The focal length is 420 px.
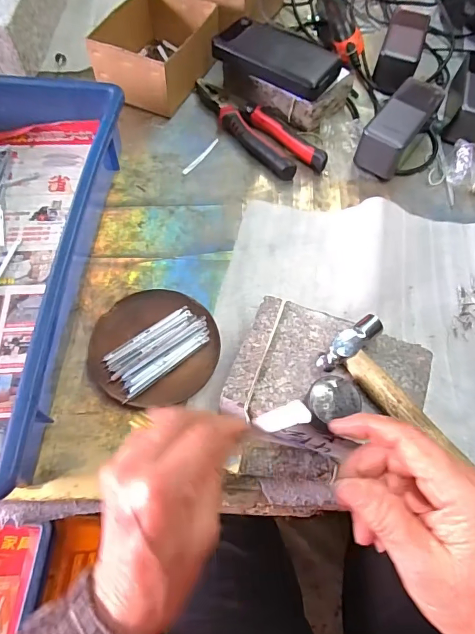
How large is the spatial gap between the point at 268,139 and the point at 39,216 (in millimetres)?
290

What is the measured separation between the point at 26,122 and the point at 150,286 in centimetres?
27.4

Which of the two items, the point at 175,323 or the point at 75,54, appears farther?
the point at 75,54

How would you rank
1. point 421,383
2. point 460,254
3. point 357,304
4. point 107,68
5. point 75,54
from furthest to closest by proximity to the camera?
point 75,54 → point 107,68 → point 460,254 → point 357,304 → point 421,383

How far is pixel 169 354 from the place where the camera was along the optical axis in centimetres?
38.2

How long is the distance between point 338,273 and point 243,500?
240 mm

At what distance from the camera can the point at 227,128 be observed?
0.53 metres

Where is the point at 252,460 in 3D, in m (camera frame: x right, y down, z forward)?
(0.012, 0.119, 0.348)

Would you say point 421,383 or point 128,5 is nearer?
point 421,383

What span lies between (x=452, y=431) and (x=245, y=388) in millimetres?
200

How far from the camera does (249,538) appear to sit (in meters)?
0.41

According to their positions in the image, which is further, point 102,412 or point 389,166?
point 389,166

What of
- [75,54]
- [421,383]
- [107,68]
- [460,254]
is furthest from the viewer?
[75,54]

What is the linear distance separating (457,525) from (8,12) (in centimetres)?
67.4

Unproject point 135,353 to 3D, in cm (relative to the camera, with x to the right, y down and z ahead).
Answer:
(-9.3, 3.3, 38.4)

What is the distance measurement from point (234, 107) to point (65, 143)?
217 mm

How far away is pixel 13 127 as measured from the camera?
511 millimetres

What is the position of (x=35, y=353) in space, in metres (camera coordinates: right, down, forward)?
(-0.152, 0.027, 0.315)

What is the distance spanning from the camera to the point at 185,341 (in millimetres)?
390

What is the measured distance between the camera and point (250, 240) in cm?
45.9

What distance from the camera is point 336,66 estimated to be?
0.52 metres

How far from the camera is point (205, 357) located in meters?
0.39

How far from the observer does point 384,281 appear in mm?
428
